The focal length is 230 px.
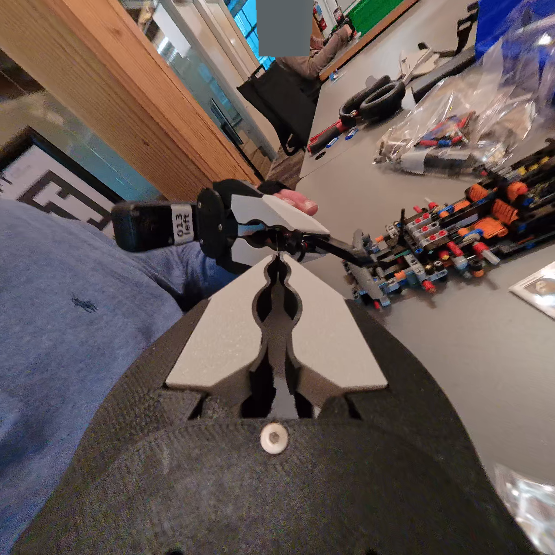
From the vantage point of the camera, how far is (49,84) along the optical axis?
47.2 cm

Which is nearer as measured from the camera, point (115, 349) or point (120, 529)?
point (120, 529)

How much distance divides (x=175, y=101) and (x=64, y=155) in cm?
28.4

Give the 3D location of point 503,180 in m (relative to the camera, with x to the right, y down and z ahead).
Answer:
(0.187, -0.080, 0.192)

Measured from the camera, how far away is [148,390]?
6.2 cm

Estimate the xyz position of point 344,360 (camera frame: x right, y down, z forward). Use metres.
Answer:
(0.020, 0.025, 0.071)

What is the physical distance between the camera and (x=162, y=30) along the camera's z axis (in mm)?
3247

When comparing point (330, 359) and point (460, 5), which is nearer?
point (330, 359)

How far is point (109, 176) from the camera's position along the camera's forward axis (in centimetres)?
278.2

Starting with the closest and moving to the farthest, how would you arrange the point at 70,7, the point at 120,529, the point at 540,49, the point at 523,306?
1. the point at 120,529
2. the point at 523,306
3. the point at 540,49
4. the point at 70,7

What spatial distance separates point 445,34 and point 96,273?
996 mm

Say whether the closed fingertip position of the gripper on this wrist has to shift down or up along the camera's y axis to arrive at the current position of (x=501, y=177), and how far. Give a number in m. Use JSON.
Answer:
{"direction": "up", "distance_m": 0.068}

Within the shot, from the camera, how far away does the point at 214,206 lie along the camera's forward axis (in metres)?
0.23

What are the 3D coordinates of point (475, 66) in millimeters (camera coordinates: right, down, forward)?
(298, -317, 350)

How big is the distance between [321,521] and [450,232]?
257 millimetres

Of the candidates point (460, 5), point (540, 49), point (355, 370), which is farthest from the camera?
point (460, 5)

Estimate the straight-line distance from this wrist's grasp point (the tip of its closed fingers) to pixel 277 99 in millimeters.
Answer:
970

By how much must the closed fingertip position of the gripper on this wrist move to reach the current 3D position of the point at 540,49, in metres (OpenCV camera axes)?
(0.281, -0.229, 0.097)

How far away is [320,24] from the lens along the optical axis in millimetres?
2989

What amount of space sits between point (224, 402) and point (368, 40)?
1.82 m

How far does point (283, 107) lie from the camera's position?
2.874 feet

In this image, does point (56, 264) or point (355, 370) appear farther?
point (56, 264)

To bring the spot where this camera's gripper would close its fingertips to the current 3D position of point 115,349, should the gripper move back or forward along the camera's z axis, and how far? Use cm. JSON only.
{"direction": "forward", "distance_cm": 10.4}

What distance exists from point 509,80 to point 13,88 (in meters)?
3.80

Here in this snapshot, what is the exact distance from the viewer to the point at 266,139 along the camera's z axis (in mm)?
4006

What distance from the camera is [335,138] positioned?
25.77 inches
